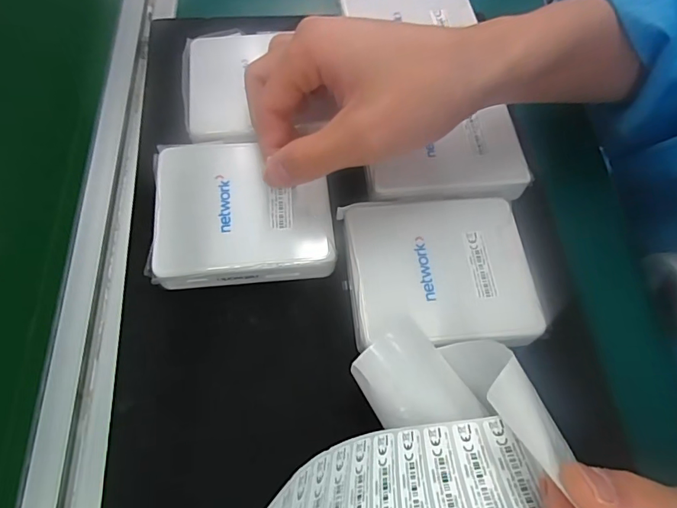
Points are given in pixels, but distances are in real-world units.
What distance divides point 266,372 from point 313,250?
0.067 meters

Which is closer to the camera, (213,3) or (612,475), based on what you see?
(612,475)

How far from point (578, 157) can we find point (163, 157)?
28.3 centimetres

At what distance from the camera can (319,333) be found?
0.250m

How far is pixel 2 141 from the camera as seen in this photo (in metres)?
0.800

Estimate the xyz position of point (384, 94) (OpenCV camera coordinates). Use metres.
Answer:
(0.020, -0.069, 0.203)

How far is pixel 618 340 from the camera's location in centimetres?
28.8

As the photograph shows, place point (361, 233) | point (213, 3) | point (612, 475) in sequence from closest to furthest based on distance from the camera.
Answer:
point (612, 475) < point (361, 233) < point (213, 3)

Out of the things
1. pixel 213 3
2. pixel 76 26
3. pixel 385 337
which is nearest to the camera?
pixel 385 337

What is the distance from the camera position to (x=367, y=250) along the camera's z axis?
0.249 meters

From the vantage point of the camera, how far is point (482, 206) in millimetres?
265

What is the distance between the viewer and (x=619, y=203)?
326 mm

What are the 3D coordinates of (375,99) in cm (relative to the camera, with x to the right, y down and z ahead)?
(1.6, -6.7, 20.4)

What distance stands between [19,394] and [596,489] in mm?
830

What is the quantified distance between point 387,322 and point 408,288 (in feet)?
0.076

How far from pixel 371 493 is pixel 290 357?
9.7 cm

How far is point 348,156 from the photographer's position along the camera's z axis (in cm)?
21.4

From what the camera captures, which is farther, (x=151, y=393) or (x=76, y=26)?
(x=76, y=26)

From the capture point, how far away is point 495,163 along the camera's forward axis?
0.281 m

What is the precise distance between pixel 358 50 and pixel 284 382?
16.2cm

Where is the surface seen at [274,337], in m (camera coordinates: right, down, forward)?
(-0.034, 0.044, 0.248)

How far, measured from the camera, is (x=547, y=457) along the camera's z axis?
15.7cm

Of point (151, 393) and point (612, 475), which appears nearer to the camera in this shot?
point (612, 475)
